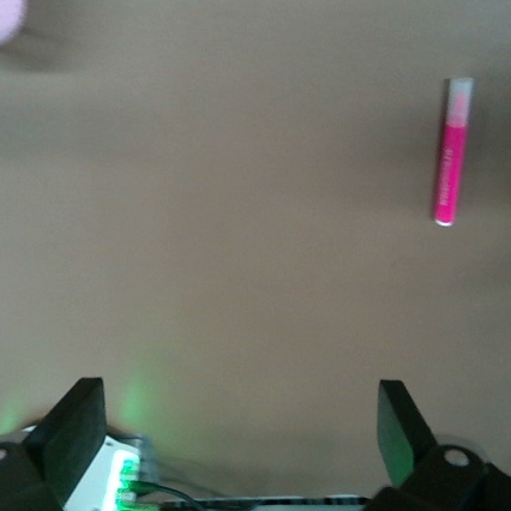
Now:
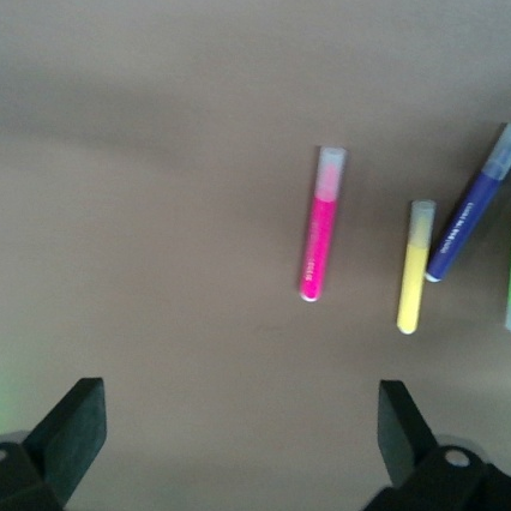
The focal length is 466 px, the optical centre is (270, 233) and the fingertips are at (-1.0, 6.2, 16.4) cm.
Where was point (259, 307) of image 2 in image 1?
[397, 239]
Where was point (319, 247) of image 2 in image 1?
[452, 172]
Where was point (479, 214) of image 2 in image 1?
out of view
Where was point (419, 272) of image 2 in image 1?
out of view
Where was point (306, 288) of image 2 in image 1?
[441, 213]
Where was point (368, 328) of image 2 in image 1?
[497, 245]
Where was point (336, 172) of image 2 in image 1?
[466, 99]
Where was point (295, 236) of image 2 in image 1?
[429, 166]
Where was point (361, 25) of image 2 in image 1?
out of view
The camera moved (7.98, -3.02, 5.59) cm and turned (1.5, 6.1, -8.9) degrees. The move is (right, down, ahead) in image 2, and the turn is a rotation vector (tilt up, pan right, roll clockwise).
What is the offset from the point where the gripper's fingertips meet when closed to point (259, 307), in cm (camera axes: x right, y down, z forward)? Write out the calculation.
In image 1: (397, 239)
Lens distortion: small
Corrected for the turn = (397, 239) rotated by (-1.5, -6.1, 8.9) degrees = (342, 266)
Parallax in x = 342 − 259 = 83 px
Pixels from centre = 342 − 270 = 72 px
Depth = (focal length × move right − pixels from centre × move ahead) / parallax = (466 × 7.98 − 72 × 5.59) / 83 = (3718.68 − 402.48) / 83 = 3316.2 / 83 = 40.0 cm
Right of the camera = (x − centre x) × depth / focal length = (259 − 270) × 40.0 / 466 = -0.9 cm
Down from the camera = (y − centre y) × depth / focal length = (307 − 233) × 40.0 / 466 = 6.4 cm
Offset = (right, down, depth) − fingertips = (-0.9, 6.4, 40.0) − (-1.0, 6.2, 16.4) = (0.1, 0.2, 23.6) cm
Between the fingers? no
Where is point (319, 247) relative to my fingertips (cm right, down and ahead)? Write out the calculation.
In image 1: (452, 172)
Lens distortion: small
Corrected for the turn = (452, 172) rotated by (-1.5, -6.1, 8.9) degrees = (403, 210)
Parallax in x = 403 − 319 = 84 px
Pixels from centre = 403 − 270 = 133 px
Depth = (focal length × move right − pixels from centre × move ahead) / parallax = (466 × 7.98 − 133 × 5.59) / 84 = (3718.68 − 743.47) / 84 = 2975.21 / 84 = 35.4 cm
Right of the camera = (x − centre x) × depth / focal length = (319 − 270) × 35.4 / 466 = 3.7 cm
Down from the camera = (y − centre y) × depth / focal length = (247 − 233) × 35.4 / 466 = 1.1 cm
Offset = (right, down, depth) − fingertips = (3.7, 1.1, 35.4) − (-1.0, 6.2, 16.4) = (4.7, -5.1, 19.0) cm
Between the fingers? no
